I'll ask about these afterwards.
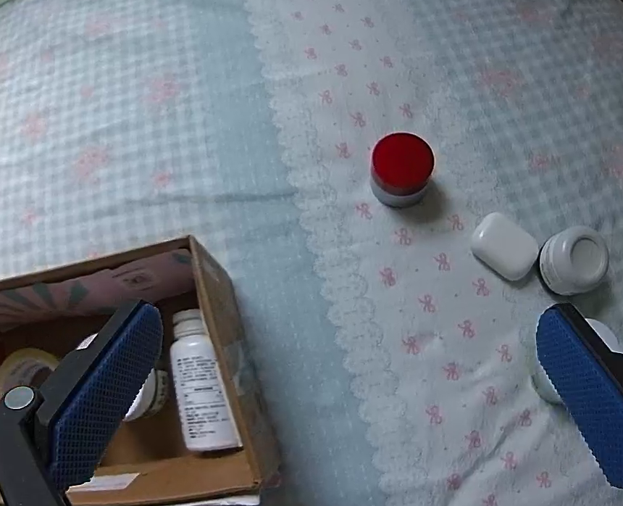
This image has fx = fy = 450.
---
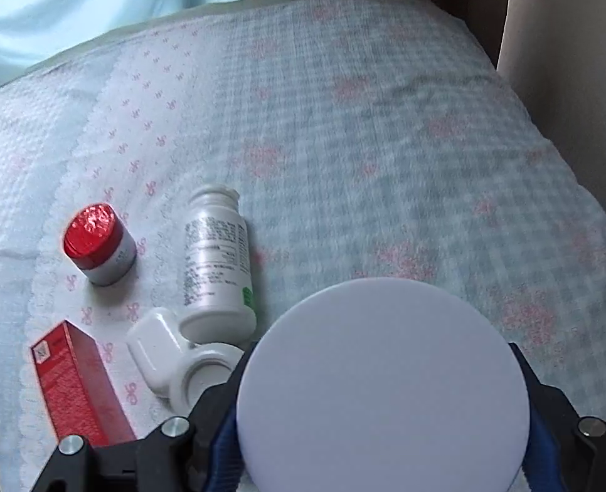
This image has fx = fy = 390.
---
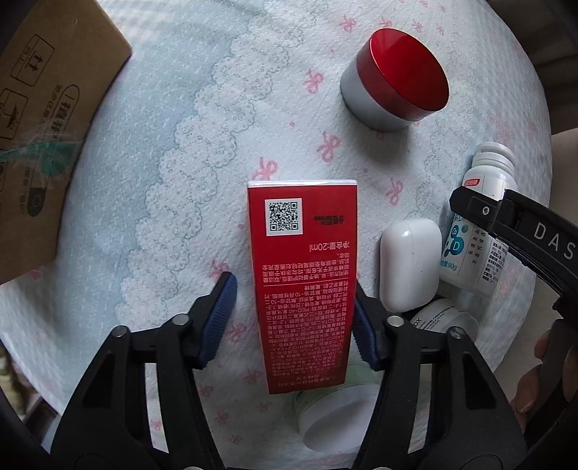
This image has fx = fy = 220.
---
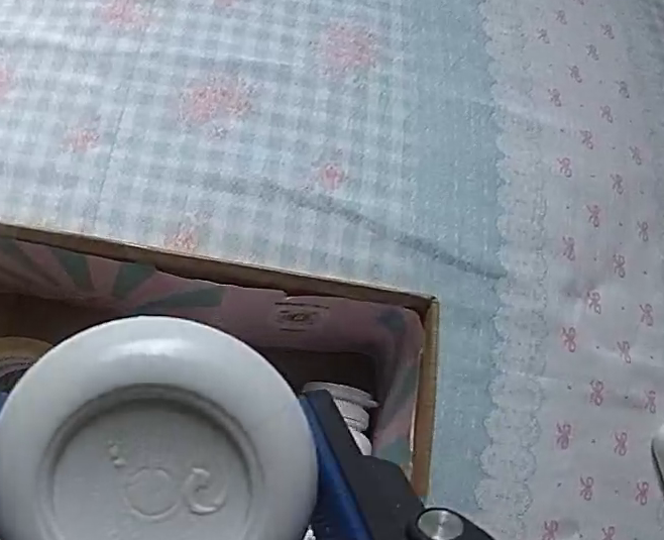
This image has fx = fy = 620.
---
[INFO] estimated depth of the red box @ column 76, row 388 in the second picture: 199 millimeters.
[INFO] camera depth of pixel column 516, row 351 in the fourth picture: 381 millimeters.
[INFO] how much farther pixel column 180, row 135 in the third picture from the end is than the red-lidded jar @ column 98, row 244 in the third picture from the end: 107 millimeters.
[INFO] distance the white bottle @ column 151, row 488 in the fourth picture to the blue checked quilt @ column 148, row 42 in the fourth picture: 391 millimeters.
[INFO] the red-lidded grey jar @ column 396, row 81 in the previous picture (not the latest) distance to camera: 84 millimeters.
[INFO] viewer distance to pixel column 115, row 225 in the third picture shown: 99 millimeters.
